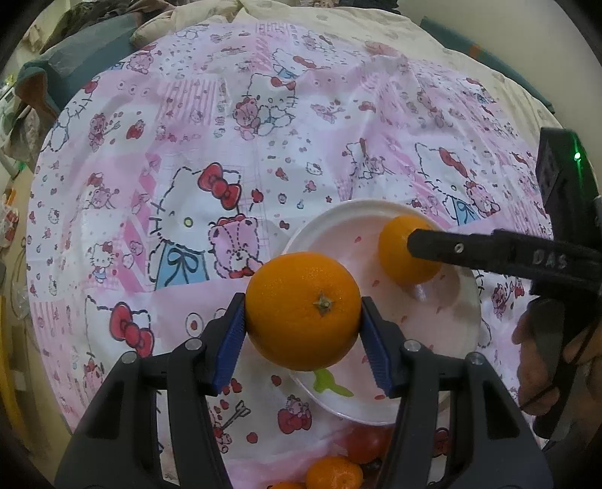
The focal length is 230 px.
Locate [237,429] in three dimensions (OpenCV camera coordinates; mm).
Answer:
(-47, 135, 122)

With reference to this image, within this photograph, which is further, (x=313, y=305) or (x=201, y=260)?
(x=201, y=260)

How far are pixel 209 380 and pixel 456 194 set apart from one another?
322 millimetres

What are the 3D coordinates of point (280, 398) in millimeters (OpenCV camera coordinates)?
(-16, 114, 140)

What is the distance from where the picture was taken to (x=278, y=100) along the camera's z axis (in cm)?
28.0

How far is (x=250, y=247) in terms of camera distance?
18.9 cm

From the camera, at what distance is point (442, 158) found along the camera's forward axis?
28.0 centimetres

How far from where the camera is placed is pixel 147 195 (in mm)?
194

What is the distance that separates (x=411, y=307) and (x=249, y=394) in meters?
0.16

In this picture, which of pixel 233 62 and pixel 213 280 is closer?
pixel 213 280

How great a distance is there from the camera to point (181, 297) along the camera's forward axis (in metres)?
0.16

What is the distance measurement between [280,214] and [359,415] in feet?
0.58

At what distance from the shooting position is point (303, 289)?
0.10 meters

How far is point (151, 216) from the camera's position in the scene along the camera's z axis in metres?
0.18

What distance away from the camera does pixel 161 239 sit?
176 mm

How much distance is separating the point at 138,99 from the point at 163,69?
0.09 meters

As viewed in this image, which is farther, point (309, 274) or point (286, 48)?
point (286, 48)

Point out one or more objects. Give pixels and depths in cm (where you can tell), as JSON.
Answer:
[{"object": "small tangerine", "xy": [333, 474]}, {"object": "red fruit", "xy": [367, 440]}, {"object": "pink cartoon-cat tablecloth", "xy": [226, 151], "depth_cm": 23.8}, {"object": "white plate", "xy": [448, 327], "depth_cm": 18.0}]
